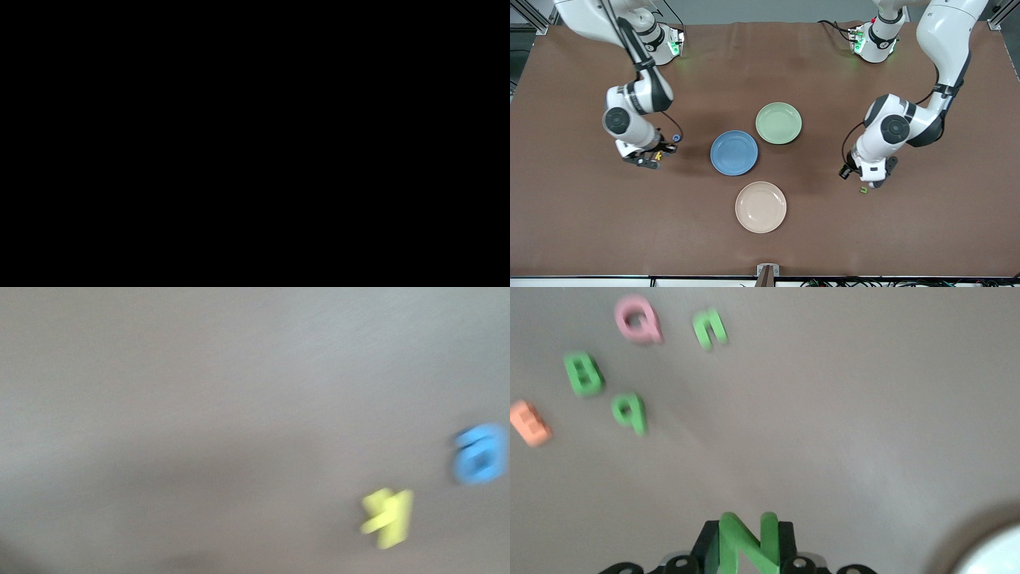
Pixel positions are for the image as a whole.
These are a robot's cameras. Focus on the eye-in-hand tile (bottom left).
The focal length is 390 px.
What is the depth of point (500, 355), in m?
0.23
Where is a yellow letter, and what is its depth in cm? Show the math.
Location: (387, 516)
Endpoints: (382, 549), (388, 489)
Span in pixels = √((388 − 382)² + (549 − 489)²) = 60 px
True span ≈ 4.0 cm
Depth = focal length × true span / span in pixels = 390 × 4.0 / 60 = 26.0 cm
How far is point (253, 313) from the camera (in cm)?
21.7
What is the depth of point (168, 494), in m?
0.24
